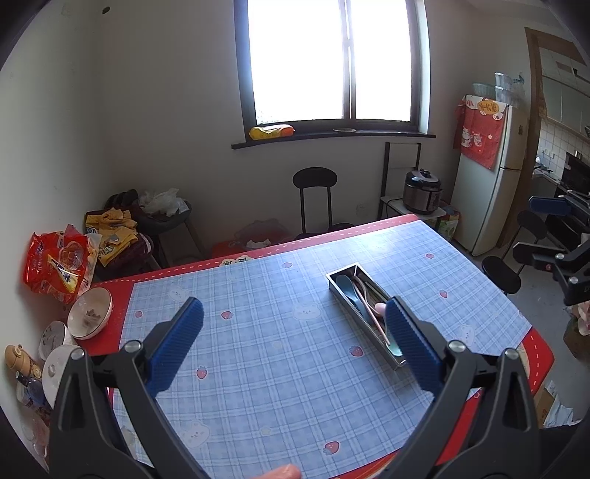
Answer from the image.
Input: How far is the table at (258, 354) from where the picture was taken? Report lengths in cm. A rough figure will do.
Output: 42cm from the camera.
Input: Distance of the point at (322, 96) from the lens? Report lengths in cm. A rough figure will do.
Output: Its depth is about 127cm.
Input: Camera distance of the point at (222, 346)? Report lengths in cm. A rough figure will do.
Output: That's 44cm.
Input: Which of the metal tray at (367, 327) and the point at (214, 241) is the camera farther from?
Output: The point at (214, 241) is farther.
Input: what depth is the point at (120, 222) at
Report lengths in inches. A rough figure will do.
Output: 32in or so.
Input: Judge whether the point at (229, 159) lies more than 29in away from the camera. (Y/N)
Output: Y
